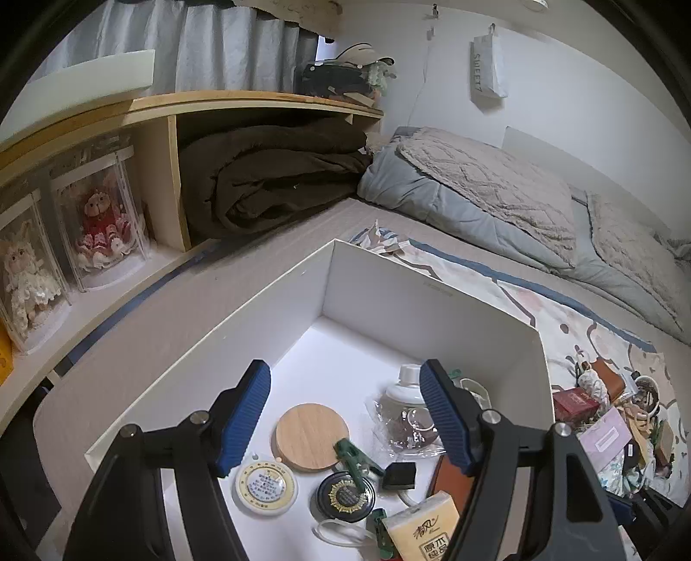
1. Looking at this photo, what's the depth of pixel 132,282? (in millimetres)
336mm
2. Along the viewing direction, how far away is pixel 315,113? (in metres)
0.641m
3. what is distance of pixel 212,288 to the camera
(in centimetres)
39.1cm
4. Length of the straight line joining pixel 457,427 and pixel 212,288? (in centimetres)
40.6cm
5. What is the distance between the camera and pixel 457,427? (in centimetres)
7.2cm
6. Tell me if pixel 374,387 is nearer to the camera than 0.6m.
Yes
